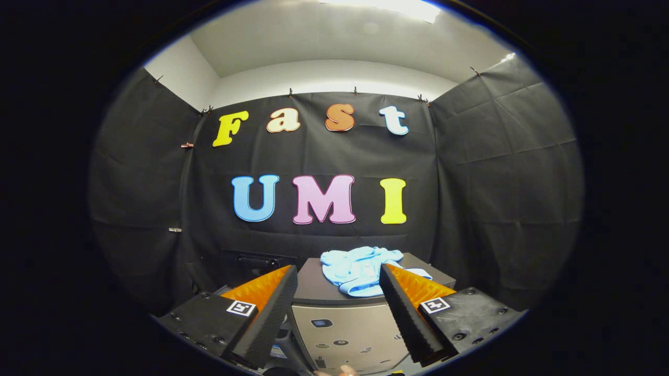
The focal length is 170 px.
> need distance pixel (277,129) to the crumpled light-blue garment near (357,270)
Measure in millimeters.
1052 mm
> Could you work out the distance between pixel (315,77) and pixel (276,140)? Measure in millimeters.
840 mm
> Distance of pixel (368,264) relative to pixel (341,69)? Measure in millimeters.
1771 mm
